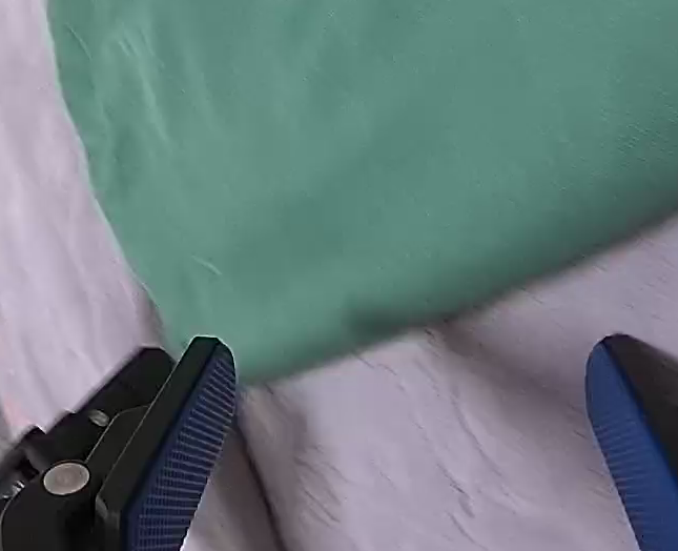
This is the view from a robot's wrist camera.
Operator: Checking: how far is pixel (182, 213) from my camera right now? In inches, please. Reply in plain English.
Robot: The camera is 8.5 inches from pixel (182, 213).
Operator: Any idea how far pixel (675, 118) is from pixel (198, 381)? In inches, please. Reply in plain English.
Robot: The distance is about 3.5 inches.
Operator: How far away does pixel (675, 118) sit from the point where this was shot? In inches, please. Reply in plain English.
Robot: Pixel (675, 118) sits about 3.1 inches away.
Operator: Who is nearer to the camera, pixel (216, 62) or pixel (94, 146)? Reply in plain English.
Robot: Closer: pixel (216, 62)
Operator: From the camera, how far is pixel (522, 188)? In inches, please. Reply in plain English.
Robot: It's 4.1 inches away.
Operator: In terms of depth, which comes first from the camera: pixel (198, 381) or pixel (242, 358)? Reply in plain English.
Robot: That would be pixel (198, 381).
